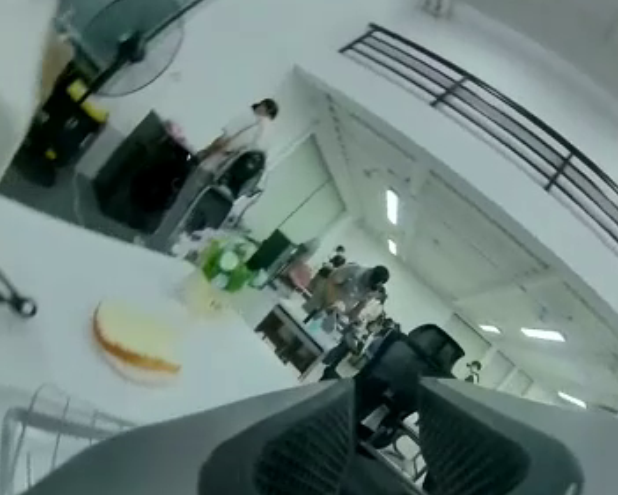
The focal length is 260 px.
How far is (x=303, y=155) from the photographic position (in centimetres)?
442.2

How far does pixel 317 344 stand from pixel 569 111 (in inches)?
150.07

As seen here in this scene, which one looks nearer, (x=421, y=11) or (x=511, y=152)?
(x=511, y=152)

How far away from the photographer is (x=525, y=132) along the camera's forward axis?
205.3cm

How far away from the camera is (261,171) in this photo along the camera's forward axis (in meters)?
2.06

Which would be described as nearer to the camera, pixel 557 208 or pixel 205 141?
pixel 557 208

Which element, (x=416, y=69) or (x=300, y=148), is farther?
(x=300, y=148)

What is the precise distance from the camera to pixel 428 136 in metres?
2.19

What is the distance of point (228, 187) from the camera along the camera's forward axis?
2023 millimetres

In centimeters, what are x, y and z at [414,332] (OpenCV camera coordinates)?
(52.1, 43.7, 123.6)

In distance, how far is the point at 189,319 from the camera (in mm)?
555

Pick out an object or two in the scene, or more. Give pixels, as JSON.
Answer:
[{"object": "rack", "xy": [48, 423]}]

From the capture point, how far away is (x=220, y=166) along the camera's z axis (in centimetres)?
197.8

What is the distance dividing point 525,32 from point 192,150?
4.16m

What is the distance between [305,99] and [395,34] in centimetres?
147.9

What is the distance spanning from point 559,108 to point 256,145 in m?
3.38

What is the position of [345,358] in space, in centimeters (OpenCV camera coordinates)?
(21.1, 70.6, 160.6)

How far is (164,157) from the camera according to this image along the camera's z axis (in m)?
2.12
